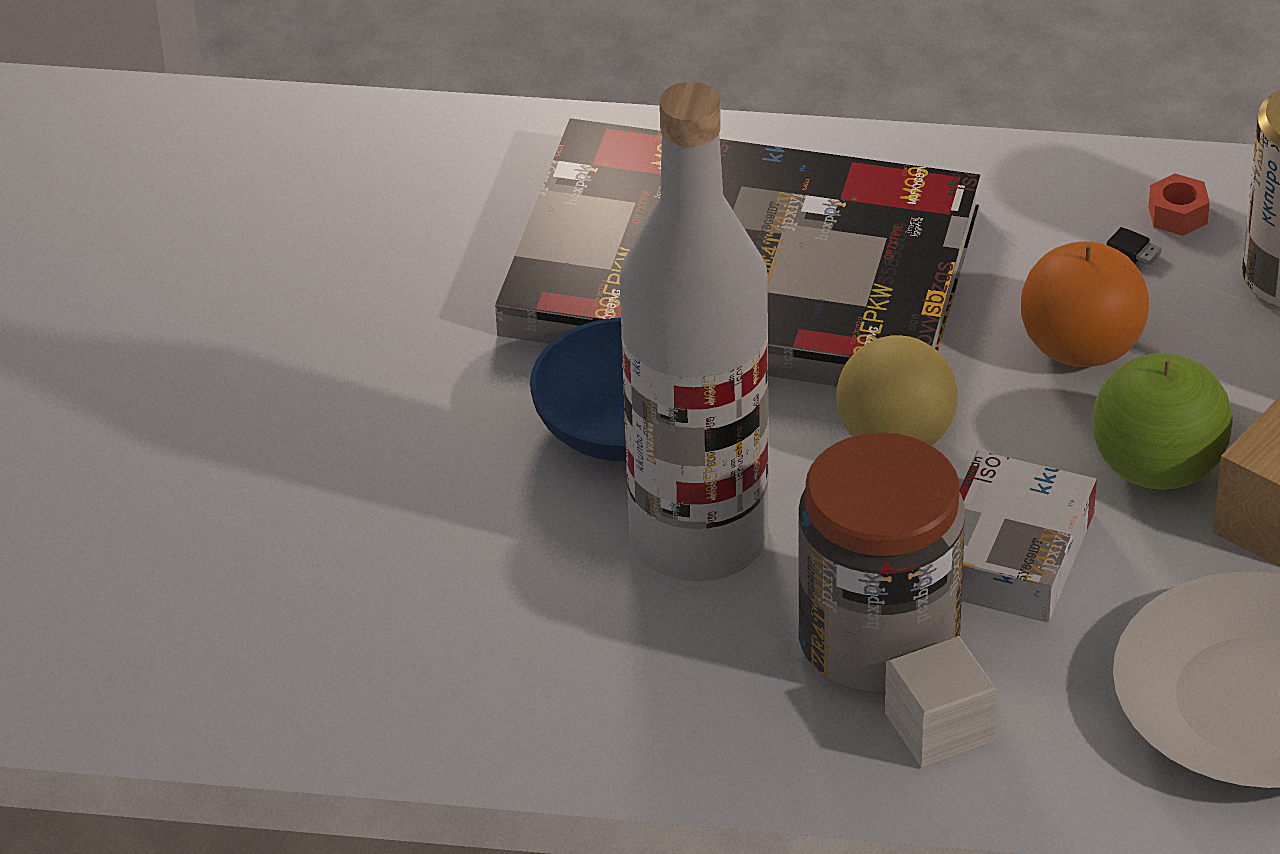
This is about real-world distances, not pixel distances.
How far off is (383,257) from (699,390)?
35.5 centimetres

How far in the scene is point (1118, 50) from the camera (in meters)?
4.02

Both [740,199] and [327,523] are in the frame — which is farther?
[740,199]

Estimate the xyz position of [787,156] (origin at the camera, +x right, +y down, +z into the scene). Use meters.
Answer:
(0.087, -0.160, 2.408)

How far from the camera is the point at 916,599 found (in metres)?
2.08

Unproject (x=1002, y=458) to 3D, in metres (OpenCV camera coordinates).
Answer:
(0.197, 0.017, 2.214)

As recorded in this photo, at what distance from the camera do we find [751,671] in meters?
2.14

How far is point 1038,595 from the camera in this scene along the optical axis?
2152 millimetres

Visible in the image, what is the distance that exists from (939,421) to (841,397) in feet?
0.18

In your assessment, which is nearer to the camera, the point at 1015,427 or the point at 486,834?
the point at 486,834

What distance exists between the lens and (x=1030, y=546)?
2.17 m

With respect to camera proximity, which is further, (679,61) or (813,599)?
(679,61)

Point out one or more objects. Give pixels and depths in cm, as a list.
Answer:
- jar [878, 556]: 205.9 cm
- ball [897, 390]: 221.0 cm

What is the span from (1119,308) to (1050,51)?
1791 mm

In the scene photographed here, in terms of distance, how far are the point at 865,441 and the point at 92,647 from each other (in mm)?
427

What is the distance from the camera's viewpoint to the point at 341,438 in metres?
2.28

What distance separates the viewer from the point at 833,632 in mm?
2103

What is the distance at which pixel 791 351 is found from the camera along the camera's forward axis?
7.511 ft
